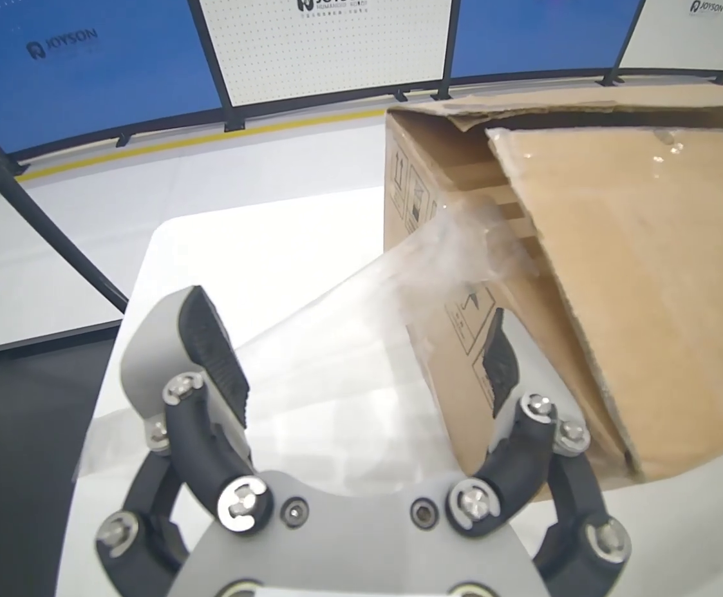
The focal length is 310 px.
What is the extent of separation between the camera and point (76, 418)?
49.3 cm

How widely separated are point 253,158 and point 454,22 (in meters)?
1.56

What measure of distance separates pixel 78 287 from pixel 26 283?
28.3 cm

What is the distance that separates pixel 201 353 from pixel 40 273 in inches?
70.55

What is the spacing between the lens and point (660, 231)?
0.330 ft

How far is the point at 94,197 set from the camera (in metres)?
1.62

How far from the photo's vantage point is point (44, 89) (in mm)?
1595

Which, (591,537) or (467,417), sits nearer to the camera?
(591,537)

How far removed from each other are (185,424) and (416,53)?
2579 mm

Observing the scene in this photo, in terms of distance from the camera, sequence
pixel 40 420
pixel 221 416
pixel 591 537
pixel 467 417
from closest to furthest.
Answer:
pixel 591 537 < pixel 221 416 < pixel 467 417 < pixel 40 420

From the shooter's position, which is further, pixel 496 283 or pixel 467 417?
pixel 467 417

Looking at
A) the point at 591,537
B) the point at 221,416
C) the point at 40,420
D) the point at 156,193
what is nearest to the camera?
the point at 591,537

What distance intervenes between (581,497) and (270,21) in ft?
7.73

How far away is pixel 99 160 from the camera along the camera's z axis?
6.156ft

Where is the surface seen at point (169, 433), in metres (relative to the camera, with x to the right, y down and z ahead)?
(-0.046, 0.032, 0.072)

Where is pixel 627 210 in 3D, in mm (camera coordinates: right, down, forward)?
(93, -31, 103)

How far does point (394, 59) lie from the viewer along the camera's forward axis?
6.516 ft

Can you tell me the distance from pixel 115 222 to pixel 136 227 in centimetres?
14.2

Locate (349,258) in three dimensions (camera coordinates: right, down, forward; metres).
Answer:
(-0.013, -0.046, 0.351)

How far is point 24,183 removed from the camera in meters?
1.75

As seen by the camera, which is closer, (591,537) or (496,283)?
(591,537)

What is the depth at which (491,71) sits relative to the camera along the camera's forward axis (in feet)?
7.17

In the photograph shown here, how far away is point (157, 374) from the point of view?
3.19 inches
